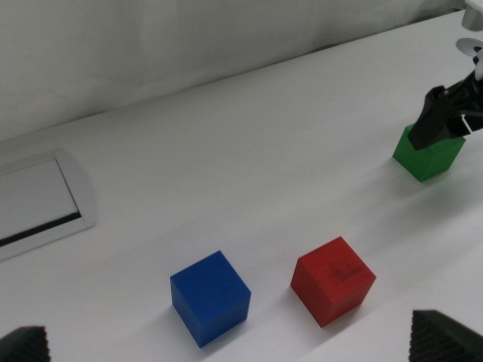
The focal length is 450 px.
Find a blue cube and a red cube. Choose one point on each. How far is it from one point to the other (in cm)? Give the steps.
Blue cube: at (210, 298), depth ≈ 36.1 cm
Red cube: at (332, 280), depth ≈ 36.9 cm
Offset in the image plane ≈ 9.9 cm
Depth offset = 36.9 - 36.1 = 0.8 cm
Straight-line distance = √(offset in the image plane² + depth offset²) = √(9.9² + 0.8²) = 9.9 cm
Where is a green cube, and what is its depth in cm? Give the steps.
Pixel: (427, 156)
Opposite edges: (400, 140), (451, 164)
Size in pixels = √((451 - 400)² + (164 - 140)²) = 56 px
Real size ≈ 6.0 cm
Depth = focal length × real size / size in pixels = 450 × 6.0 / 56 = 48.2 cm
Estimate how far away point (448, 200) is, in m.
0.49
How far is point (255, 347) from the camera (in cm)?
38.8
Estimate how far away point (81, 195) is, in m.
0.49
